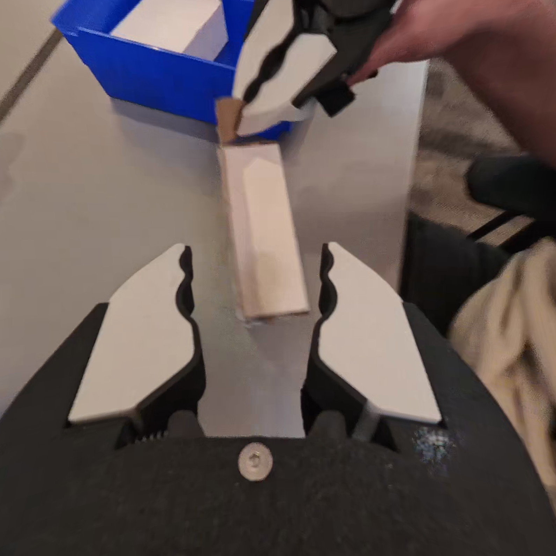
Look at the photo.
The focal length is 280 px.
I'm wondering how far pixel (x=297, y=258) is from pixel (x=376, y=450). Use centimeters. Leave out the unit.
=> 18.9
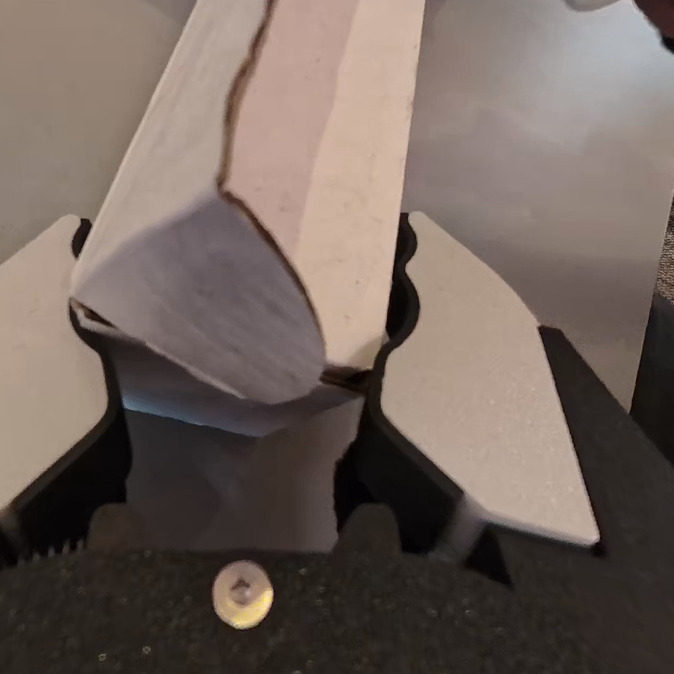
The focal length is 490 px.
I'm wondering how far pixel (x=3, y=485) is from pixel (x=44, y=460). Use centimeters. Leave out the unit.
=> 0.5
